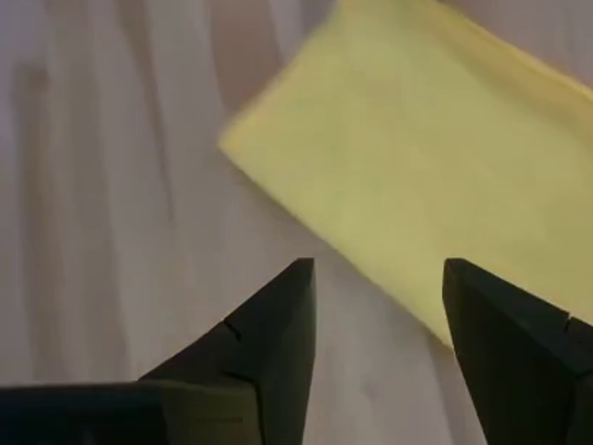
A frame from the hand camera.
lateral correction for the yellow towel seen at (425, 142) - right
